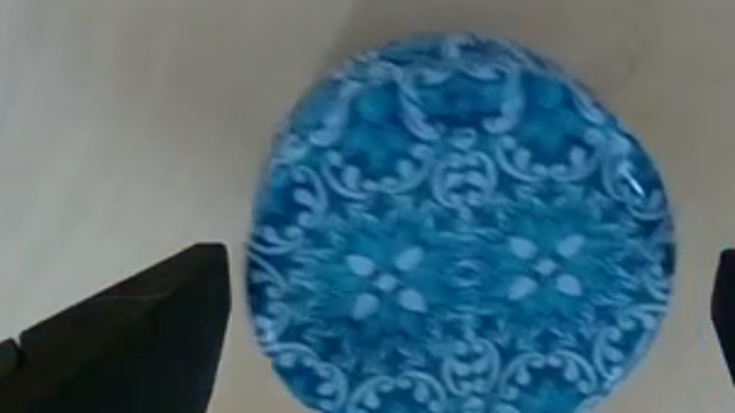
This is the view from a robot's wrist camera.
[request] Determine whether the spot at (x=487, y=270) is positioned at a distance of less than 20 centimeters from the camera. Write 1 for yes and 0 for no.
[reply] 1
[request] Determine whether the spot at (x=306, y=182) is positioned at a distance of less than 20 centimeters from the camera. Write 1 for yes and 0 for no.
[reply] 1
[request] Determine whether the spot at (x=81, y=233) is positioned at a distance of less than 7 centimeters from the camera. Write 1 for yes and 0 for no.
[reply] 0
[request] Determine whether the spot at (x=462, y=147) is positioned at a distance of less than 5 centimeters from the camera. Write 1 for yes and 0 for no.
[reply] 0
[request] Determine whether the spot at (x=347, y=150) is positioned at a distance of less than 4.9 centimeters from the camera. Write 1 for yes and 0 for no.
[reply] 0
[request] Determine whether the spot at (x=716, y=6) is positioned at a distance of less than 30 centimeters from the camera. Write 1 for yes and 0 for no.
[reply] 1
